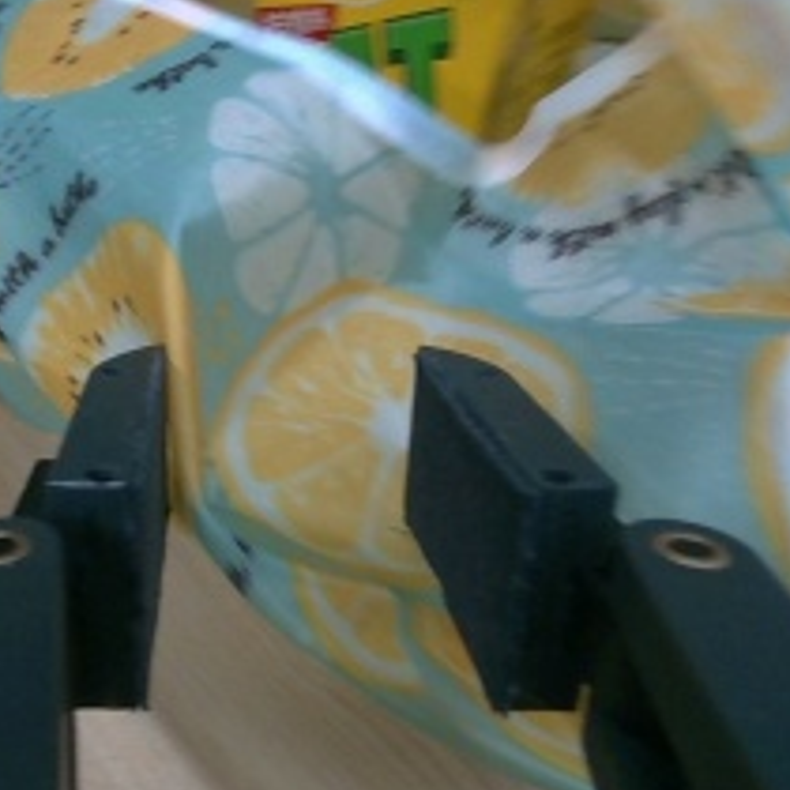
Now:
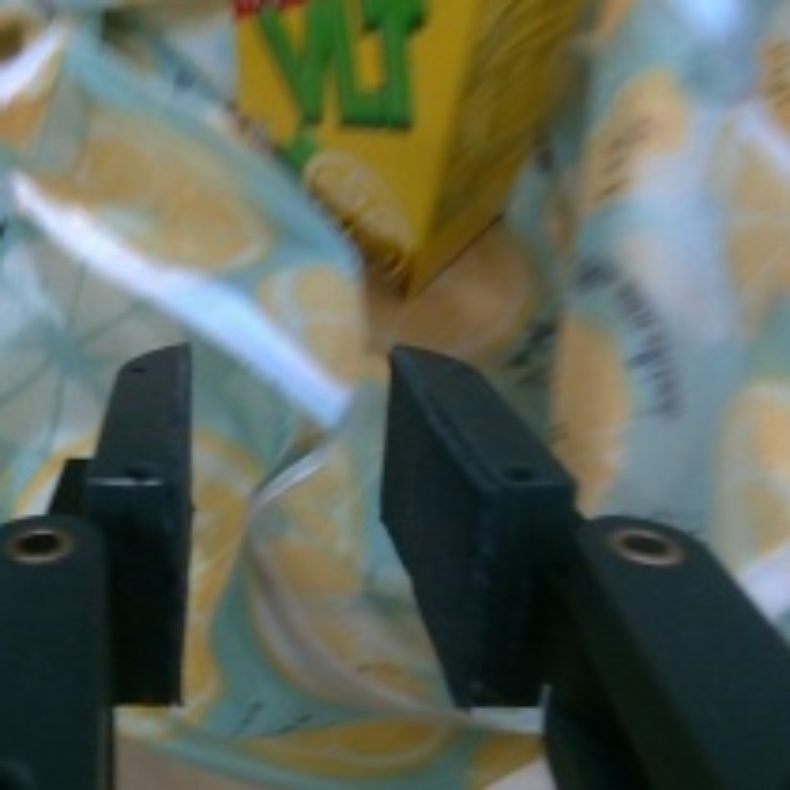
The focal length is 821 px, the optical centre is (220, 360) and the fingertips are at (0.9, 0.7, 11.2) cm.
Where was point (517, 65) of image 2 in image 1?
[532, 89]
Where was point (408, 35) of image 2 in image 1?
[433, 65]
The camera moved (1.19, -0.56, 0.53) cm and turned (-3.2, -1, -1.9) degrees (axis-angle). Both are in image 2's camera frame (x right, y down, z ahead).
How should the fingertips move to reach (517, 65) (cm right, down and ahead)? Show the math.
Same point in image 1: (532, 89)
Lens distortion: small
Without the rotation = (532, 89) rotated by (3.2, 1, 1.9) degrees = (565, 46)
Parallax in x = 565 - 517 = 48 px
Pixels from centre = 565 - 220 = 345 px
Depth = (focal length * move right - pixels from centre * move ahead) / parallax = (821 * 1.19 - 345 * 0.53) / 48 = (976.99 - 182.85) / 48 = 794.14 / 48 = 16.5 cm
Right of the camera = (x - centre x) * depth / focal length = (517 - 220) * 16.5 / 821 = 6.0 cm
Down from the camera = (y - centre y) * depth / focal length = (65 - 360) * 16.5 / 821 = -5.9 cm
Offset = (right, down, depth) - fingertips = (6.0, -5.9, 16.5) - (0.9, 0.7, 11.2) = (5.1, -6.6, 5.3) cm
Would closing now pinch that exact spot? no
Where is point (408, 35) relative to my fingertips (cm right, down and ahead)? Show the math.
Same point in image 1: (433, 65)
Lens distortion: small
Without the rotation = (433, 65) rotated by (3.2, 1, 1.9) degrees = (464, 18)
Parallax in x = 464 - 408 = 56 px
Pixels from centre = 464 - 220 = 244 px
Depth = (focal length * move right - pixels from centre * move ahead) / parallax = (821 * 1.19 - 244 * 0.53) / 56 = (976.99 - 129.32) / 56 = 847.67 / 56 = 15.1 cm
Right of the camera = (x - centre x) * depth / focal length = (408 - 220) * 15.1 / 821 = 3.5 cm
Down from the camera = (y - centre y) * depth / focal length = (35 - 360) * 15.1 / 821 = -6.0 cm
Offset = (right, down, depth) - fingertips = (3.5, -6.0, 15.1) - (0.9, 0.7, 11.2) = (2.6, -6.7, 3.9) cm
Would closing now pinch that exact spot? no
